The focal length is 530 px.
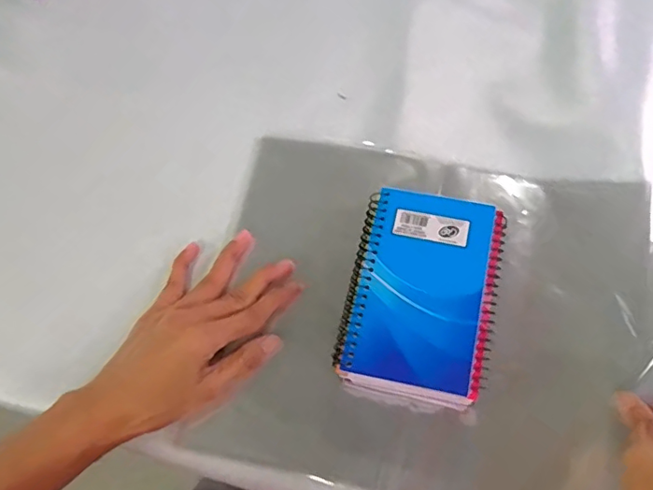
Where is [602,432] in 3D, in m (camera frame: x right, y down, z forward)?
(0.191, 0.130, 0.357)

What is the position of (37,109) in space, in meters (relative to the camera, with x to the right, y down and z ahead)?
(-0.287, -0.135, 0.558)

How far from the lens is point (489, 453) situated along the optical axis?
37.2cm

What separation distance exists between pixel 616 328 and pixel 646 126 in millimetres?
179

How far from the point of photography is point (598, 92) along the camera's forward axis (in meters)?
0.445

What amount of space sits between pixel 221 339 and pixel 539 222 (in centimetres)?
25.3

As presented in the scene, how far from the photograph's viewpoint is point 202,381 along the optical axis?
368 millimetres

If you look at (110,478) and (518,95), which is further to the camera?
(110,478)

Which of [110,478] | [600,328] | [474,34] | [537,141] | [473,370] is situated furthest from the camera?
[110,478]

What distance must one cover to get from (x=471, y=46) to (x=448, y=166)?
0.127m

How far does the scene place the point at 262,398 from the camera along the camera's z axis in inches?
16.18

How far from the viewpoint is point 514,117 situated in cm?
44.5

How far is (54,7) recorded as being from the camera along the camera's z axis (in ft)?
1.761

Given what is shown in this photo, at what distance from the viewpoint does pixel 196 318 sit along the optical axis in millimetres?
370

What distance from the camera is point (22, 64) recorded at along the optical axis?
21.04 inches

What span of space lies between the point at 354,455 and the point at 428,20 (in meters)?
0.386

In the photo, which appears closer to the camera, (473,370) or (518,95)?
(473,370)

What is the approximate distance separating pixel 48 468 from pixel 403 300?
9.57 inches

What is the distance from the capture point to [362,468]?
15.23 inches

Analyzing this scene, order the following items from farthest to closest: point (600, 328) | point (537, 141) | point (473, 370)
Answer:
1. point (537, 141)
2. point (600, 328)
3. point (473, 370)

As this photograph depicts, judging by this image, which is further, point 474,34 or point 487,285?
point 474,34

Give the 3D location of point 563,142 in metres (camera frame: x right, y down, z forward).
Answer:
(0.197, -0.085, 0.430)

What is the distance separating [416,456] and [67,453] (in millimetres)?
228
